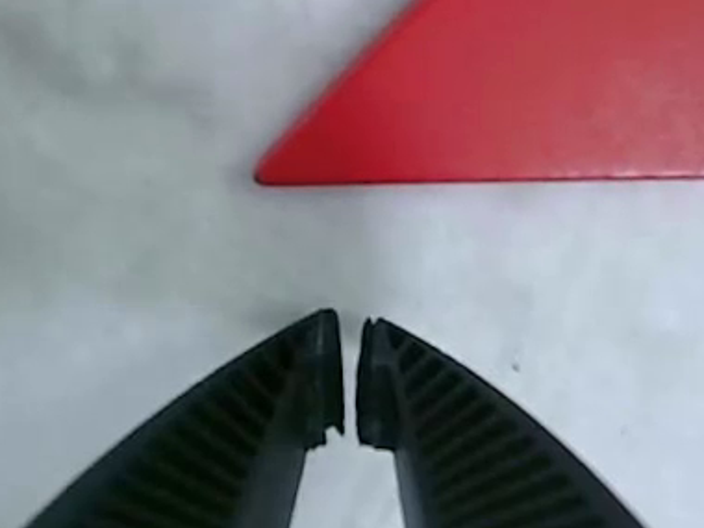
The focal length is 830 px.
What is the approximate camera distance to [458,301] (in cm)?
12.5

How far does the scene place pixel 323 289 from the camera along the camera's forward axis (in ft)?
0.409

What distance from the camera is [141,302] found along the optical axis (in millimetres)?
126

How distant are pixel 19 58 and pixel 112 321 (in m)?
0.040

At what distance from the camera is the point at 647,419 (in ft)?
0.439

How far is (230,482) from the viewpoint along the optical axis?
9.2 centimetres

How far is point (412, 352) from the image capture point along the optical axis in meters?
0.115

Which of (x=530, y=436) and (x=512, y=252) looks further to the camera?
(x=512, y=252)

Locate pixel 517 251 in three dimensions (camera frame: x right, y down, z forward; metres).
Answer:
(0.024, -0.002, 0.122)

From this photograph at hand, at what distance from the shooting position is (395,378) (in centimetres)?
11.1

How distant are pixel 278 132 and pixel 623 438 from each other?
7.4cm

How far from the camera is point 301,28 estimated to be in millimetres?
109

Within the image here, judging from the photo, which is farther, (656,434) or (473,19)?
(656,434)

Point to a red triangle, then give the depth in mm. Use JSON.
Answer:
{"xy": [604, 34], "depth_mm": 104}

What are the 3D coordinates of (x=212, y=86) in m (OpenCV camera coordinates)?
(-0.019, -0.024, 0.113)
